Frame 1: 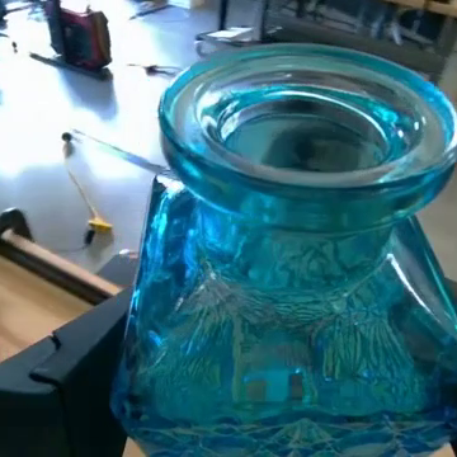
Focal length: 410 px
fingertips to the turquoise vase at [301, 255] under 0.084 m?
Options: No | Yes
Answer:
Yes
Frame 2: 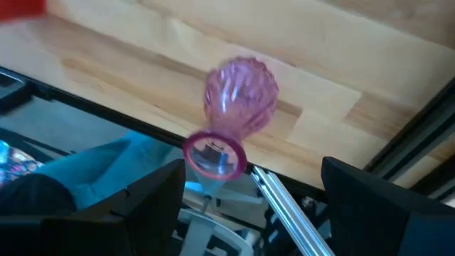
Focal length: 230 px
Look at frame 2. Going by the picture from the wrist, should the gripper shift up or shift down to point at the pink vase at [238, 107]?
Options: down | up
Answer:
up
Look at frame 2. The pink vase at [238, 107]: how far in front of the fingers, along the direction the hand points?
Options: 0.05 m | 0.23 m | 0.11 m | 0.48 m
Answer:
0.05 m
